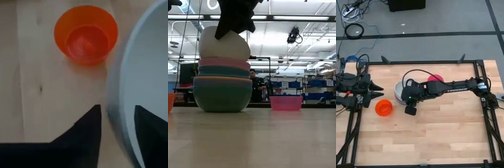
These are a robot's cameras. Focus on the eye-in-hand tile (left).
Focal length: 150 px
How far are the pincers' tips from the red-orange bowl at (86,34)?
25.8 cm from the fingertips.
